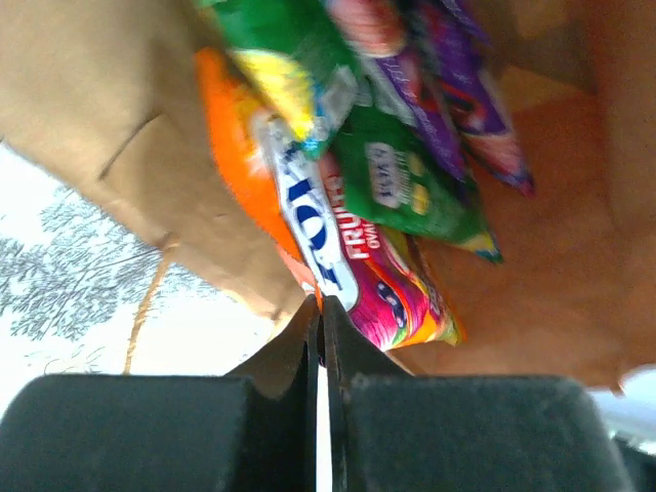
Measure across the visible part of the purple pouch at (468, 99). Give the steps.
Physical span ≈ 2.7 cm
Edges: (448, 108), (494, 89)
Apparent span = sqrt((494 - 448)^2 + (108 - 89)^2) = 50 px
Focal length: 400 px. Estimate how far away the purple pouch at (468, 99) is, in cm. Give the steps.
Distance from the camera = focal length * physical span / apparent span = 400 * 2.7 / 50 = 21.6 cm
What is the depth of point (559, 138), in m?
0.303
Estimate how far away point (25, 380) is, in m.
0.149
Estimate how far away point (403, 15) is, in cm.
20.0
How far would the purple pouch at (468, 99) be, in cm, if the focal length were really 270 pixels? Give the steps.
Distance from the camera = focal length * physical span / apparent span = 270 * 2.7 / 50 = 14.6 cm
